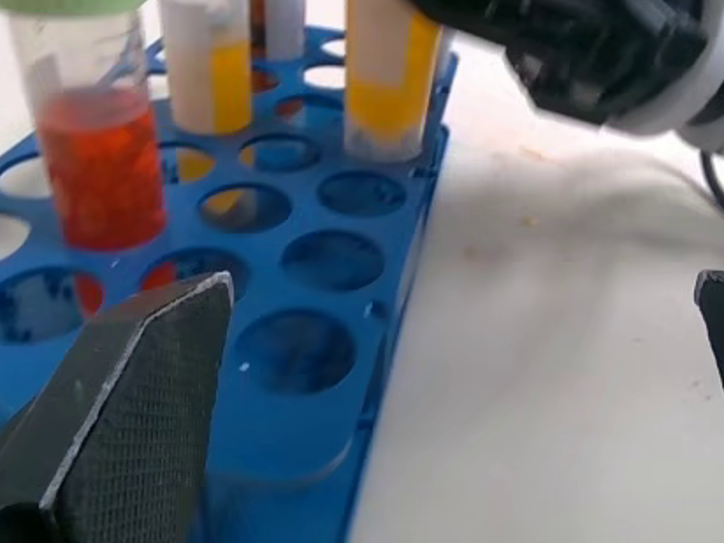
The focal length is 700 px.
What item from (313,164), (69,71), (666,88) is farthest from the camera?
(313,164)

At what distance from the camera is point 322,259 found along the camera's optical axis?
0.664 ft

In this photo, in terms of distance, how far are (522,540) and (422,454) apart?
3.5cm

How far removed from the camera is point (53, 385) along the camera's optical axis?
7.0cm

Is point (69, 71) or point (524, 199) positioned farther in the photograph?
point (524, 199)

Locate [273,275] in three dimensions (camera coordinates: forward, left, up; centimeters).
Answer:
(18.3, 2.3, -0.1)

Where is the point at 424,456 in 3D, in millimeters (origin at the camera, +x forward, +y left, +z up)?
(193, -17, -50)

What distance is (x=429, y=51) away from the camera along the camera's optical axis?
0.698ft

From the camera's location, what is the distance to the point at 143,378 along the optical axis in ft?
0.243

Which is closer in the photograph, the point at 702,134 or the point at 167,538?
the point at 167,538

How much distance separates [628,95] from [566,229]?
3.46 inches

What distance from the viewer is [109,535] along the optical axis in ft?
0.219

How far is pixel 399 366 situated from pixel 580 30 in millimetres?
113

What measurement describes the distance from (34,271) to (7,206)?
3.1cm

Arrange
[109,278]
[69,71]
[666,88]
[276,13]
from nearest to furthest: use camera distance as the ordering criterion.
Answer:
[69,71] → [109,278] → [666,88] → [276,13]

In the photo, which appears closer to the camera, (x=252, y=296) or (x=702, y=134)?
(x=252, y=296)

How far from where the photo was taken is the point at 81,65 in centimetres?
15.7

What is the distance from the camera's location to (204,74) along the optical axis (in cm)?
22.9

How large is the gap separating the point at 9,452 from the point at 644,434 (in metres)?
0.182

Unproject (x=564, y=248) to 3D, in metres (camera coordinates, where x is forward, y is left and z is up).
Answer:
(0.274, -0.081, 0.009)

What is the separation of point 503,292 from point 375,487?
9.5 centimetres

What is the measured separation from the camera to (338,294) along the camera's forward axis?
0.584 ft

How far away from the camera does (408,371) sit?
218 mm
